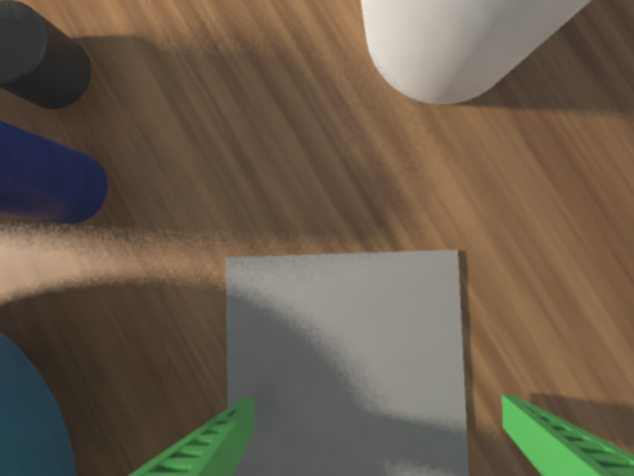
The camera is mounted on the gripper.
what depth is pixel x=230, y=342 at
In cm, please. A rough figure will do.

14

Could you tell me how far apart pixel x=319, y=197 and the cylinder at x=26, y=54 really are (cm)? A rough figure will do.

11

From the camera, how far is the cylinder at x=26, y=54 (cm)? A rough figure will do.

13

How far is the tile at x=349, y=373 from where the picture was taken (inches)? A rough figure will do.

5

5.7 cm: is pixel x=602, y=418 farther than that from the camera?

yes

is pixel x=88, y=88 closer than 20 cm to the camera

yes

